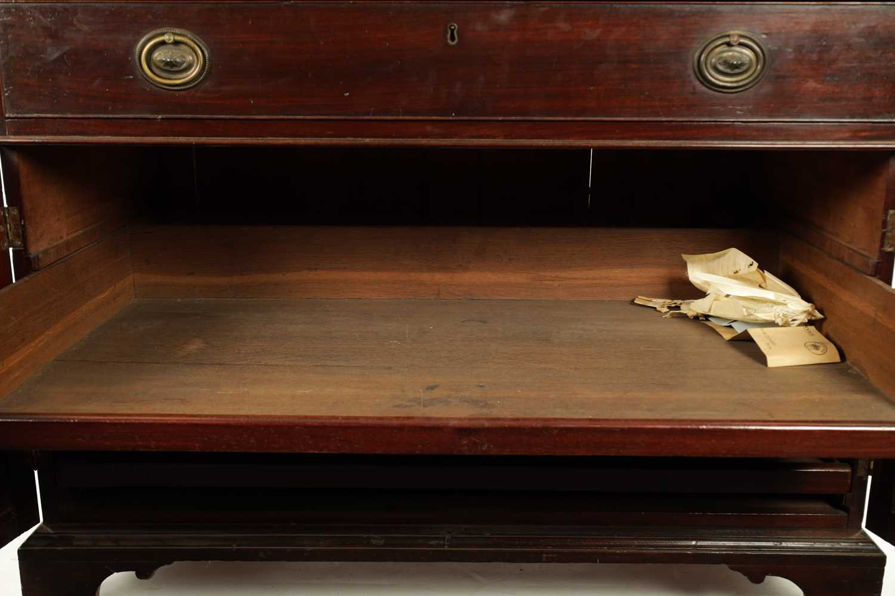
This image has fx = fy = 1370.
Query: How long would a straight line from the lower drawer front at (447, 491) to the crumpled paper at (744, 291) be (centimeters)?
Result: 48
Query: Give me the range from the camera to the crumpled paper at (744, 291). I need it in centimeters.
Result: 183
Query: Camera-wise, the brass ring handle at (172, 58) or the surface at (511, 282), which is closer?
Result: brass ring handle at (172, 58)
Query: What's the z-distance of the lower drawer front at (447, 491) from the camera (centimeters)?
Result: 172
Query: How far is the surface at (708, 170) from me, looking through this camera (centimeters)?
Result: 207
